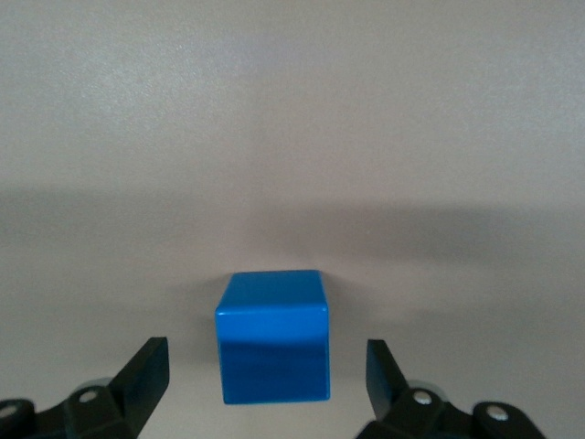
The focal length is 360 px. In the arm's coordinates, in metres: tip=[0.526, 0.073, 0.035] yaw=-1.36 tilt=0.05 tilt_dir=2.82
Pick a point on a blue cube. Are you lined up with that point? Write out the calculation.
Blue cube: at (272, 337)
Spot straight below the gripper: (271, 349)
Error right in the picture ≈ 0.001 m
Error up in the picture ≈ 0.007 m
Picture right, in the arm's axes = (cos(yaw), sin(yaw)) = (cos(-1.36), sin(-1.36)) = (0.209, -0.978)
Picture up, in the arm's axes = (-sin(yaw), cos(yaw)) = (0.978, 0.209)
Move = error right × picture right + error up × picture up = 0.001 × (0.209, -0.978) + 0.007 × (0.978, 0.209) = (0.007, 0.000) m
Target = tip + move = (0.526, 0.073) + (0.007, 0.000) = (0.533, 0.073) m
Distance to move = √(0.007² + 0.000²) = 0.007 m
Lined up (within 0.02 m)? 0.007 < 0.02, so yes
